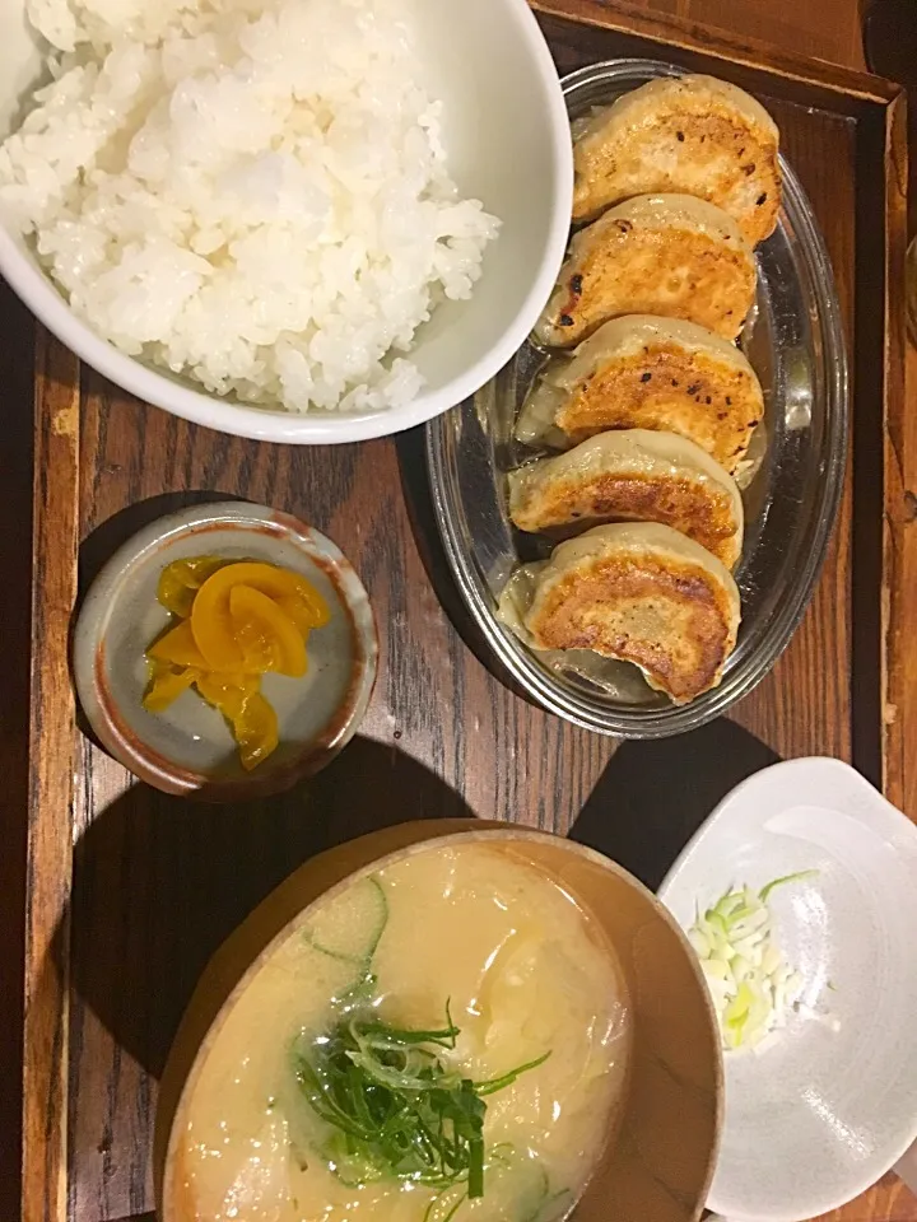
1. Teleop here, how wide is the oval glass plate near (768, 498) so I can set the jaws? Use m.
0.127 metres, roughly.
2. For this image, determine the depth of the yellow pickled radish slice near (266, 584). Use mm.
About 490 millimetres from the camera.
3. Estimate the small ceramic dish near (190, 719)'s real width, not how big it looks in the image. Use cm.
Probably around 8.9 centimetres.
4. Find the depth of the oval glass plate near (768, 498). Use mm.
It's about 569 millimetres away.
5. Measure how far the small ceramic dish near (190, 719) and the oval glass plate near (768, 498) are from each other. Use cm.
Around 21.5 centimetres, point to point.
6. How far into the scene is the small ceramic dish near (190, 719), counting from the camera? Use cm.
About 48.7 centimetres from the camera.
